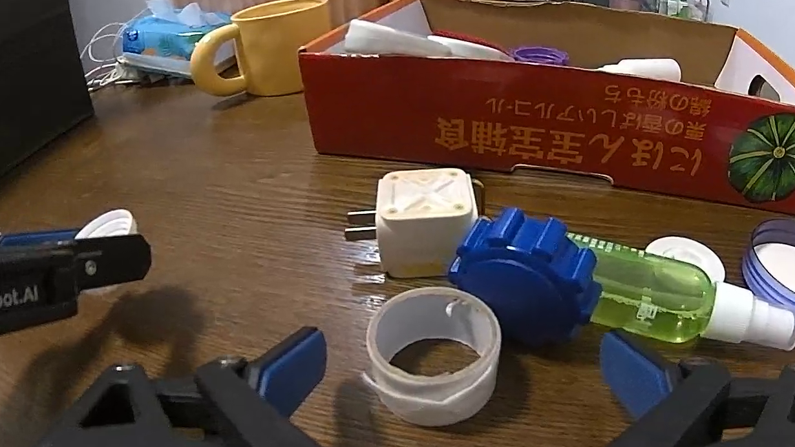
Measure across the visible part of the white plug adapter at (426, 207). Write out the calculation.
Actual size ≈ 5.6 cm
Opposite edges: (381, 262), (459, 169)
Size in the image = √((459 − 381)² + (262 − 169)²) = 121 px
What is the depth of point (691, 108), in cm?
22.9
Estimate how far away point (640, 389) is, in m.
0.107
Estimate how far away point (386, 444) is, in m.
0.144
